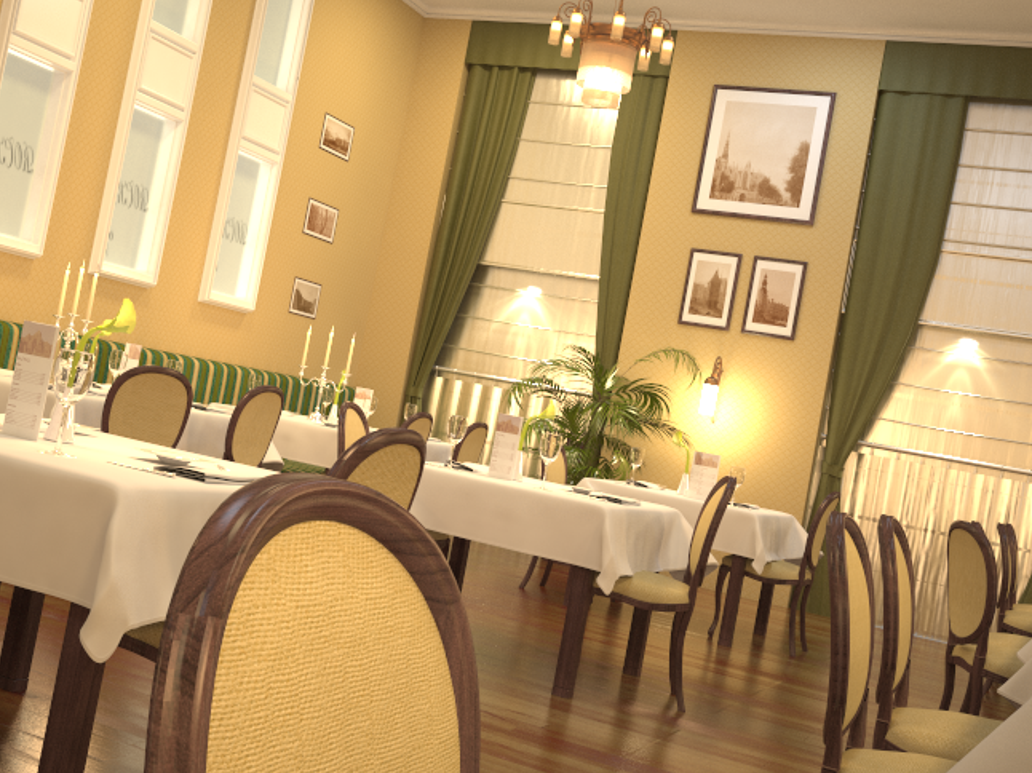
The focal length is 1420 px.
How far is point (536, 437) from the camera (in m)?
6.105
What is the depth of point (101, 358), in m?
7.199
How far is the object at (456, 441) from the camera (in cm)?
609.7
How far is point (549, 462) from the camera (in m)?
5.728
